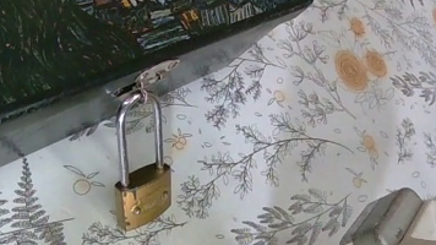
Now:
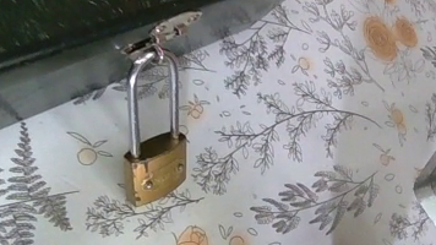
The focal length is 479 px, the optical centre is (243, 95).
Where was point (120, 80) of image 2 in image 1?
[111, 117]
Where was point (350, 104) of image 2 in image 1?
[324, 132]
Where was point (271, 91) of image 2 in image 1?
[249, 122]
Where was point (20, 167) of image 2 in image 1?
[22, 198]
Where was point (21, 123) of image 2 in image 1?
[23, 158]
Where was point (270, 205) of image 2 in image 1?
[249, 227]
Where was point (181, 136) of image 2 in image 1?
[166, 166]
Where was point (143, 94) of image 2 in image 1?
[132, 129]
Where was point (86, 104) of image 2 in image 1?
[80, 140]
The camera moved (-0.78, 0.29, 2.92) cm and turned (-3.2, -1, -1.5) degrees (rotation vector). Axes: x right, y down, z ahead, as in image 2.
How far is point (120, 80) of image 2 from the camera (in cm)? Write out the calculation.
In image 1: (111, 117)
Lens distortion: small
Without the rotation = (111, 117) rotated by (3.2, 1, 1.5) degrees = (120, 87)
Disparity in y = 87 - 80 = 7 px, too small to triangulate
Estimated depth ≈ 23.6 cm
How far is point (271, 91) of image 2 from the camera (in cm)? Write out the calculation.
In image 1: (249, 122)
Lens distortion: small
Without the rotation = (249, 122) rotated by (3.2, 1, 1.5) degrees = (257, 95)
Disparity in x = 257 - 271 = -14 px
Pixels from centre = 257 - 243 = 14 px
Depth = (focal length * move right - pixels from centre * move ahead) / disparity = (479 * (-0.78) - 14 * 2.92) / (-14) = (-373.62 - 40.88) / (-14) = -414.5 / (-14) = 29.6 cm
